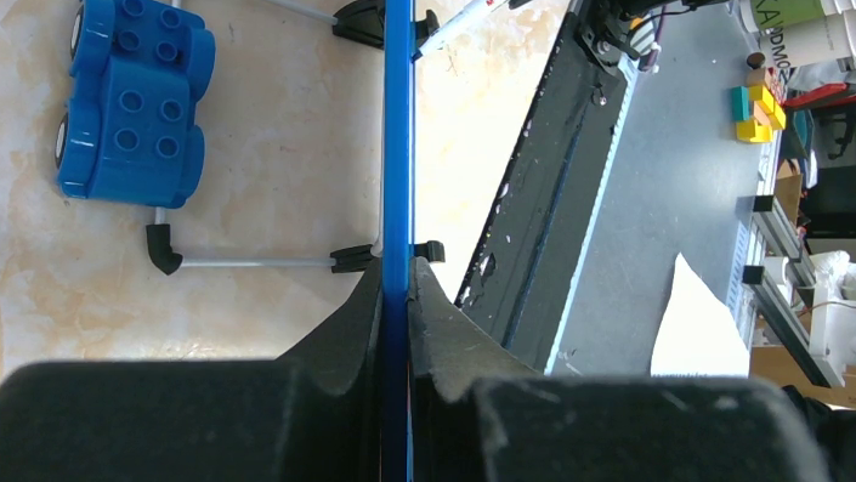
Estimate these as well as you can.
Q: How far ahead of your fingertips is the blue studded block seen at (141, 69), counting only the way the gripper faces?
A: 0.104 meters
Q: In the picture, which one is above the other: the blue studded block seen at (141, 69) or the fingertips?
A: The blue studded block seen at (141, 69)
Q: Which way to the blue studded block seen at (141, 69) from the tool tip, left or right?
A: Left
